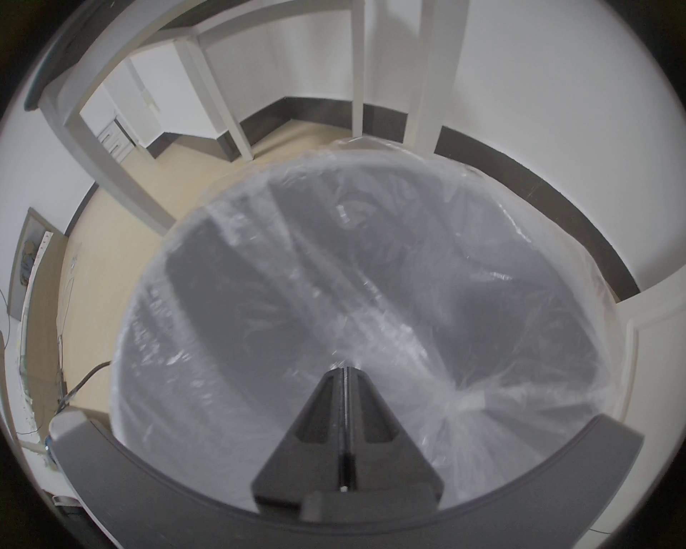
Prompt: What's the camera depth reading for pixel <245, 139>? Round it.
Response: 42 centimeters

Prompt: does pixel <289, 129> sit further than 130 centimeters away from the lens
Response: no

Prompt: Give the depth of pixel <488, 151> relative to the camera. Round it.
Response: 30 centimeters

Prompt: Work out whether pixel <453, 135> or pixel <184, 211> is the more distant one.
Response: pixel <184, 211>

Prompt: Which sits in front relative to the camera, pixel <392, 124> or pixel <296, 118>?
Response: pixel <392, 124>

